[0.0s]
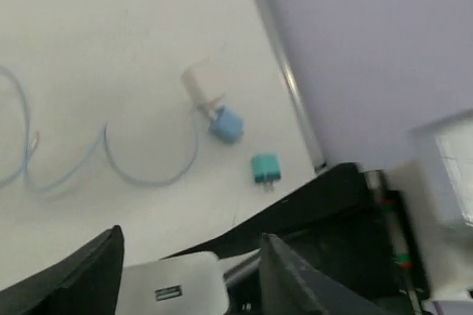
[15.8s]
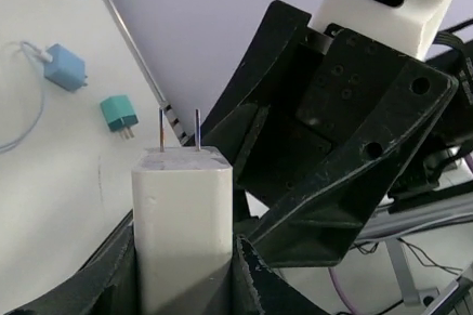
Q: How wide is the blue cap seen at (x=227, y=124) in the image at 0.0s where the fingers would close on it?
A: Close to 5.2 cm.
